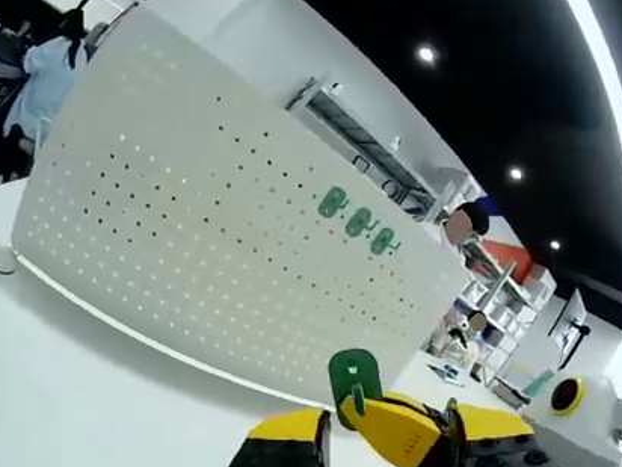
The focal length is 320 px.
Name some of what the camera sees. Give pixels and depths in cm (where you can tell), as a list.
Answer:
- white pegboard mounting plate (195,215): 39.0 cm
- white table (74,404)

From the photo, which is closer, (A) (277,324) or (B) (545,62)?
(A) (277,324)

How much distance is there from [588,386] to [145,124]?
1.588ft

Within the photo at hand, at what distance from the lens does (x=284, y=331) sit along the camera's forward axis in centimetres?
46.9

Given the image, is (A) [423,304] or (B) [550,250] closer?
(A) [423,304]

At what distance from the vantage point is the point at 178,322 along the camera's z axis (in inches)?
16.40

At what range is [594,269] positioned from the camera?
11.018 ft

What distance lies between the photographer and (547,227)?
3516 millimetres

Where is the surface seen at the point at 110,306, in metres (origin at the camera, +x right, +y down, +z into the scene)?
(-0.291, 0.091, 0.380)

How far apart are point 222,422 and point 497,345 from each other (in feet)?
15.197

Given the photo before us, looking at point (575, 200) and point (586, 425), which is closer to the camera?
point (586, 425)

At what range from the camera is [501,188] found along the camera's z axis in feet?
11.651

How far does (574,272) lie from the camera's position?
12.678ft

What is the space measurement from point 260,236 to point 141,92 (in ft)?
0.821

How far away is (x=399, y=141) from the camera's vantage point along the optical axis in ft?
8.187

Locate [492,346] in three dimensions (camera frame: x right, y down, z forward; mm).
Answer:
(2547, 1621, 3802)

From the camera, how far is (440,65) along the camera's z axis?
2546 mm

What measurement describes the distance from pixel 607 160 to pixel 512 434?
3203 mm
